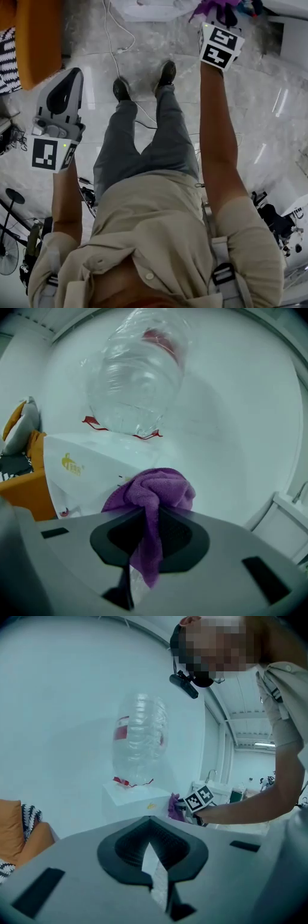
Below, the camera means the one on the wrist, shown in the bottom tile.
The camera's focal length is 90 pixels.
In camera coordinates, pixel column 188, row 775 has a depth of 1254 mm.
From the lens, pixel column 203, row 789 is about 306 mm away.
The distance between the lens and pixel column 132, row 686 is 608 mm.
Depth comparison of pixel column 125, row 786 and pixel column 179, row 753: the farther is pixel column 179, row 753.
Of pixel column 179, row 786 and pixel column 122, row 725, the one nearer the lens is pixel column 122, row 725.
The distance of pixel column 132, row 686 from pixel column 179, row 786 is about 1207 mm.
